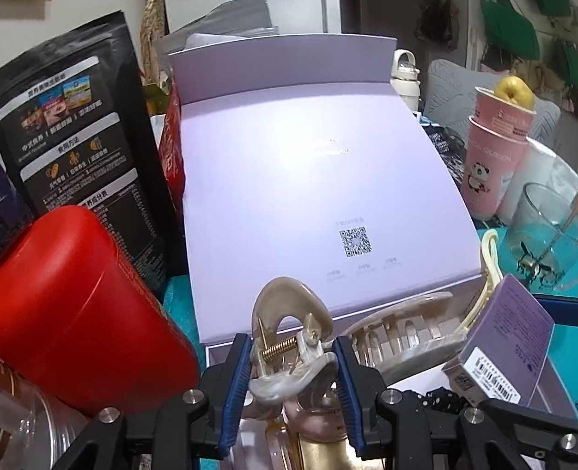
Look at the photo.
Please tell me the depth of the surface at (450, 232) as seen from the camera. 194 millimetres
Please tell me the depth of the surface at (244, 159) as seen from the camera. 213 millimetres
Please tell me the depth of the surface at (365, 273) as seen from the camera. 177 millimetres
